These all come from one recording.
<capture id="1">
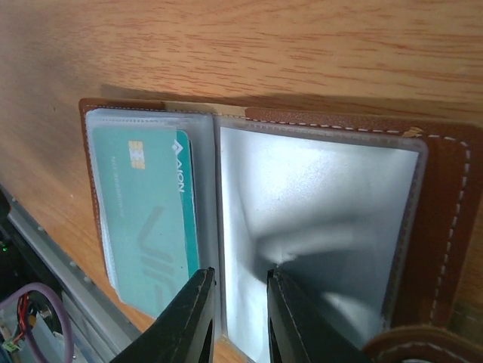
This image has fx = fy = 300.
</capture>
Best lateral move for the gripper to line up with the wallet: right.
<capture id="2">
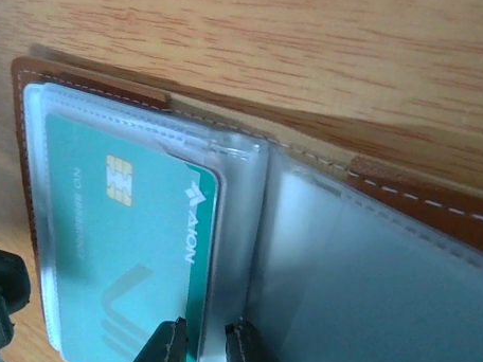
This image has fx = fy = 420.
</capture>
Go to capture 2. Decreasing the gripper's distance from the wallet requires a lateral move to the right.
